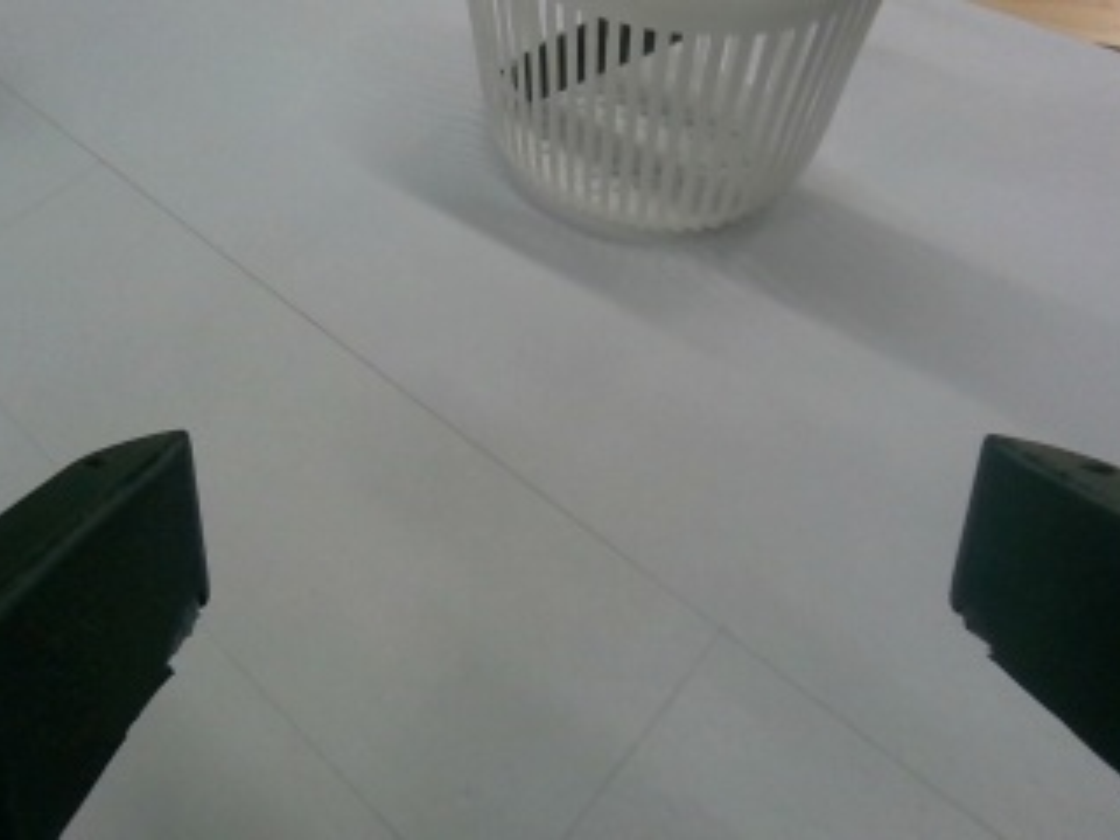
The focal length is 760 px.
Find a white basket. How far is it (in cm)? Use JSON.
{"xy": [659, 96], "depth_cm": 21.9}
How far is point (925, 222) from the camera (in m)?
0.27
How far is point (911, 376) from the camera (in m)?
0.24
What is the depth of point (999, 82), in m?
0.30
